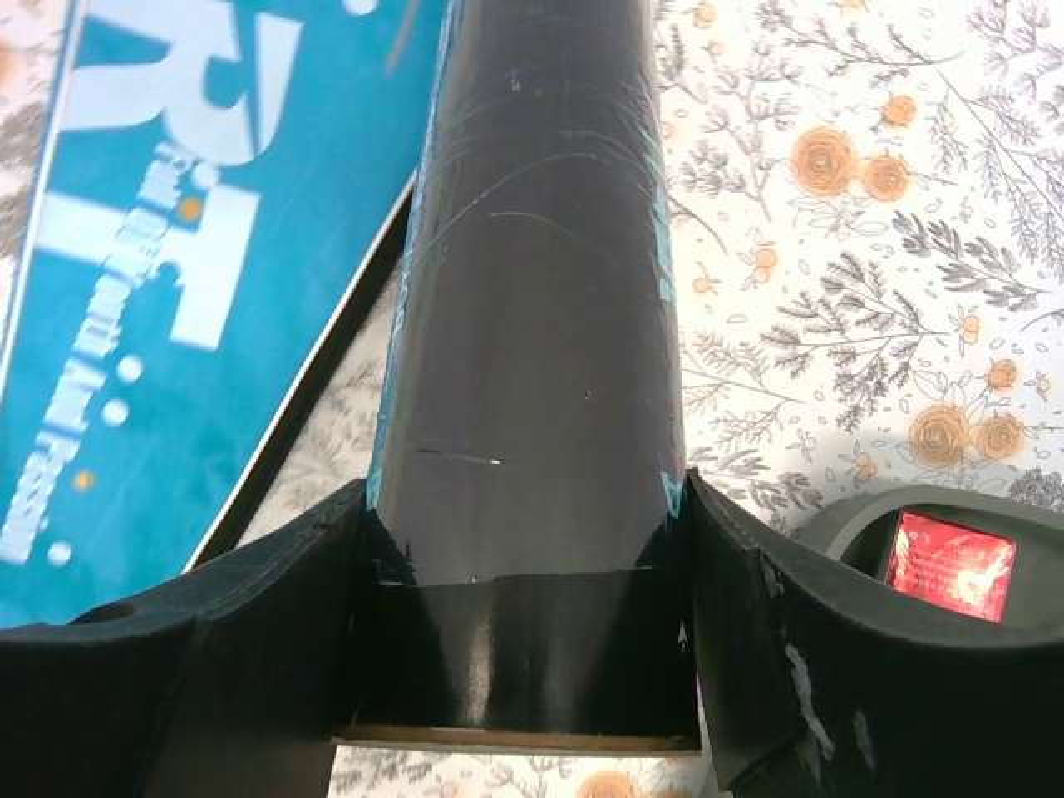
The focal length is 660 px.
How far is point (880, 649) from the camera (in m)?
0.06
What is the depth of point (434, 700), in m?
0.11
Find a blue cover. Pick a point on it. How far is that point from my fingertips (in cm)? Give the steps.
Where the fingertips would meet: at (526, 490), depth: about 14.9 cm
Blue cover: at (235, 142), depth: about 32.9 cm
Ahead = object depth - fingertip depth = 32.9 - 14.9 = 18.0 cm
Right of the fingertips: about -15.0 cm
Down from the fingertips: about -15.3 cm
Total distance = sqrt(ahead^2 + right^2 + down^2) = sqrt(18.0^2 + (-15.0)^2 + (-15.3)^2) = 28.0 cm
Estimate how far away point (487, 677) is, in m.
0.11
